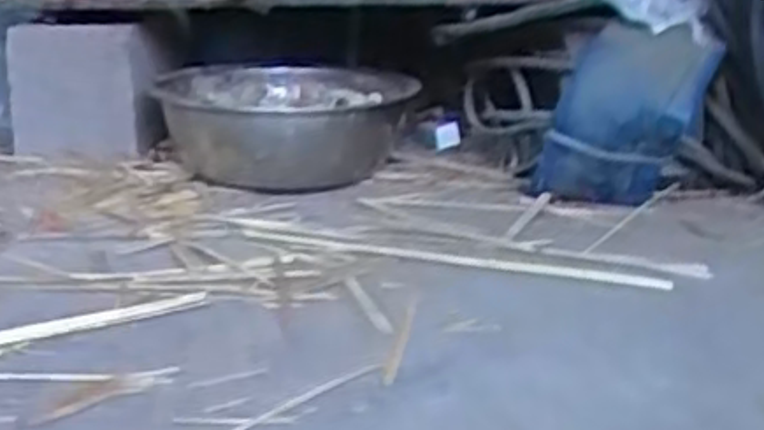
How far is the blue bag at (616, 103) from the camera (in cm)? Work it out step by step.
Endpoints: (681, 25), (608, 203)
Actual size ≈ 22.4 cm
Size in pixels = sqrt((681 - 608)^2 + (203 - 25)^2) = 192 px
Focal length ≈ 1070 px
Depth = focal length * actual size / size in pixels = 1070 * 22.4 / 192 = 124.8 cm
